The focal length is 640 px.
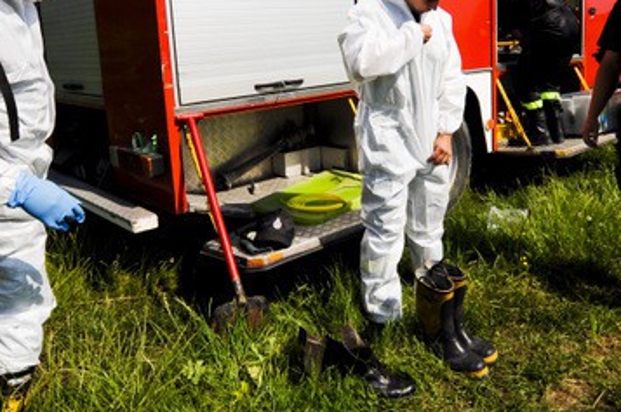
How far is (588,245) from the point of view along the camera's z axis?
429cm

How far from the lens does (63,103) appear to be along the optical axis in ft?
15.8

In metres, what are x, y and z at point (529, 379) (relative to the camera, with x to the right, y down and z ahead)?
(1.05, 0.81, 3.09)

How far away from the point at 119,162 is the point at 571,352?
2750 mm

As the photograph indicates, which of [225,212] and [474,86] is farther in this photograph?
[474,86]

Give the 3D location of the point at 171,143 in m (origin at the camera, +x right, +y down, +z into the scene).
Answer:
(-0.72, -0.34, 3.43)

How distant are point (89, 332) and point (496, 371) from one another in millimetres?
2056

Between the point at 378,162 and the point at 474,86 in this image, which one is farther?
the point at 474,86

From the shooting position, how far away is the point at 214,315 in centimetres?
341

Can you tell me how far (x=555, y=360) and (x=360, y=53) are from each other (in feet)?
5.85

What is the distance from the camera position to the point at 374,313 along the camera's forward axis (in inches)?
130

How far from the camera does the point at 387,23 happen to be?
2936 mm

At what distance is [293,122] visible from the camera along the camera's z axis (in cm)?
455

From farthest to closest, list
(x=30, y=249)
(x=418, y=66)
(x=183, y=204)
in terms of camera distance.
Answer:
(x=183, y=204)
(x=418, y=66)
(x=30, y=249)

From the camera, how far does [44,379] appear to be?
3.08 metres

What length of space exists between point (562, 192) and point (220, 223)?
10.1ft

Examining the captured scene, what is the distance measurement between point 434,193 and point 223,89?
1.29m

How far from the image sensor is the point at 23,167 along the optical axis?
2.23m

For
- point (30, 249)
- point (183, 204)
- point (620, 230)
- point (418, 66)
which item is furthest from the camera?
point (620, 230)

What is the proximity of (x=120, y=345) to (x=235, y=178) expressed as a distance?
4.35 ft

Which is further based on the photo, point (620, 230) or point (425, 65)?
point (620, 230)

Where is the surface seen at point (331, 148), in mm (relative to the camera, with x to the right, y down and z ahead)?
(161, -425, 4587)

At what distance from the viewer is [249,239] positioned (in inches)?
137
